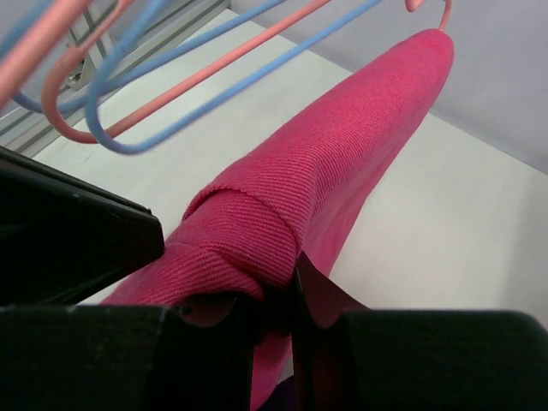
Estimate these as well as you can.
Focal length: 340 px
Let me know the depth of the spot at 499,211.
459 millimeters
Distance of the spot at 497,292 from the lens?
397 millimeters
Is the distance from the camera to the spot at 163,186 smaller than the distance from the camera to the pink trousers at 317,197? Yes or no?
no
I'm checking: the spot at 366,169 further than 300 millimeters from the camera? Yes or no?
no
Work out how far the pink trousers at 317,197 is from the spot at 191,260.
50 millimeters
